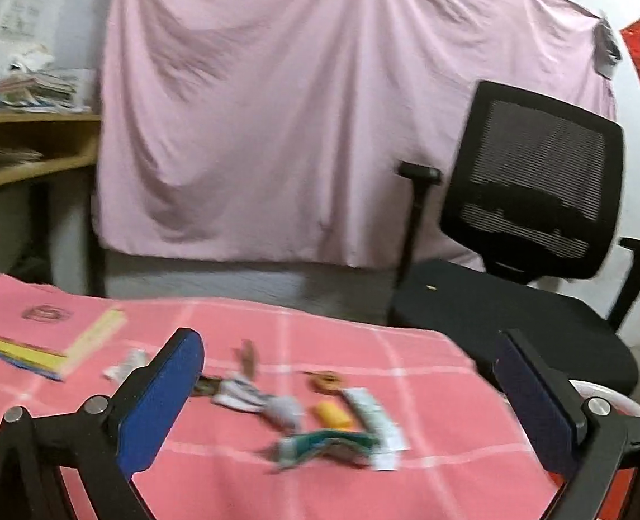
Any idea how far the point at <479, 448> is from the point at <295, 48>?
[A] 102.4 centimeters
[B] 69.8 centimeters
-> [A] 102.4 centimeters
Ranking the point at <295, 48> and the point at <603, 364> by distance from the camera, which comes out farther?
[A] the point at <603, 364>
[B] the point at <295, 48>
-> [B] the point at <295, 48>
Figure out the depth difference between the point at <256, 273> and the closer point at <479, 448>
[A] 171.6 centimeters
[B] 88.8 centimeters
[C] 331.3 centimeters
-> [B] 88.8 centimeters
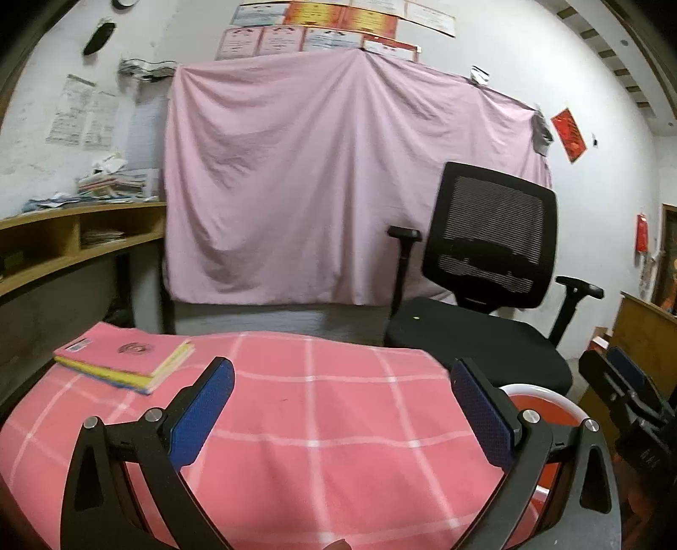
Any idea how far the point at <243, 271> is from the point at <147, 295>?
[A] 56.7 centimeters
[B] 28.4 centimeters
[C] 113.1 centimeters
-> [A] 56.7 centimeters
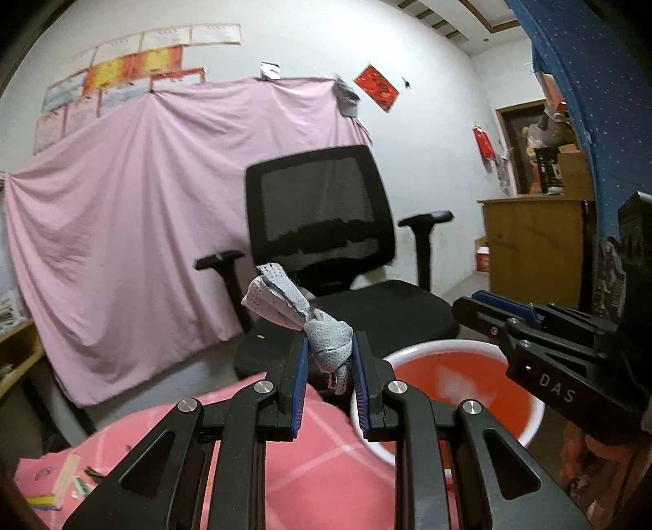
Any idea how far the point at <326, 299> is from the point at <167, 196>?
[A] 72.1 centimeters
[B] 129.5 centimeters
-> [A] 72.1 centimeters
